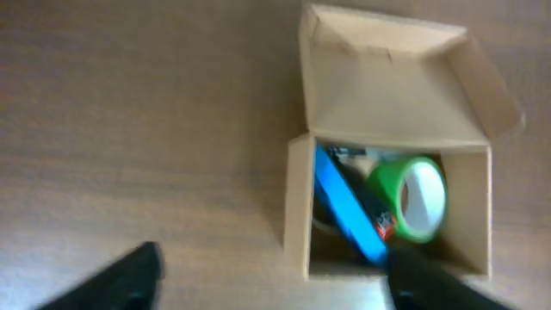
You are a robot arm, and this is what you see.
Report the distance the green tape roll lies ahead of the fingertips along the gripper's heading. Reply in plain English.

230mm from the fingertips.

Q: lateral offset of the green tape roll from the end effector's fingertips. Reply in plain English.

Probably 176mm to the right.

